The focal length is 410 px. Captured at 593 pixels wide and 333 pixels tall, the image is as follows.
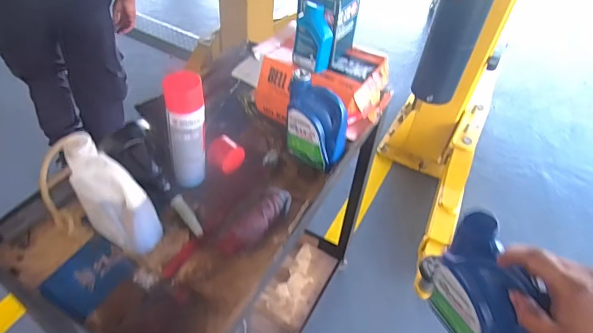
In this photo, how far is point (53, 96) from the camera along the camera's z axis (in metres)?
1.596

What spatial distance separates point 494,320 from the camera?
1.464 feet

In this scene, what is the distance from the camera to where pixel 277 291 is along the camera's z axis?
1.420 meters

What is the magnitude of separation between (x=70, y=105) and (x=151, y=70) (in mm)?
882

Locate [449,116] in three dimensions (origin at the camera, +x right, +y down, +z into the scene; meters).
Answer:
(0.727, -0.237, 1.904)

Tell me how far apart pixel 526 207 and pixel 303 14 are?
160.0cm

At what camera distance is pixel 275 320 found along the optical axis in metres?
1.379

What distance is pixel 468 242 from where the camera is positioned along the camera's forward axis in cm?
44.1

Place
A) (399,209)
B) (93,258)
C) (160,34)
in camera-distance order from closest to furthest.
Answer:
(93,258) → (399,209) → (160,34)

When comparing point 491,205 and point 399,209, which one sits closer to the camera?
point 399,209

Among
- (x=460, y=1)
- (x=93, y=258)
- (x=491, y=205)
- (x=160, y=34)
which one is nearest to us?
(x=93, y=258)

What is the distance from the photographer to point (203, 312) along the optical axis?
0.680m

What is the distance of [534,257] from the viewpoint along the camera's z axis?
36.1cm

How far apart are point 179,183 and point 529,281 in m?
0.635

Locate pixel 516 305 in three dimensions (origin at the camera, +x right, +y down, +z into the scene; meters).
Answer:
(0.214, 0.135, 0.394)

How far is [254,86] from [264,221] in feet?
1.188

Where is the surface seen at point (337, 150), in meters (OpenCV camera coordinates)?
(0.086, -0.035, 0.845)

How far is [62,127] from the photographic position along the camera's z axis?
164.1 centimetres

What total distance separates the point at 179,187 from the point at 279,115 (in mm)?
287

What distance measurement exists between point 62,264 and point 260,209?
347 millimetres

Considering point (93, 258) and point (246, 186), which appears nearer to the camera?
point (93, 258)

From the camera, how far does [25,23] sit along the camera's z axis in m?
1.423

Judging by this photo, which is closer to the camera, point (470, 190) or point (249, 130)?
point (249, 130)
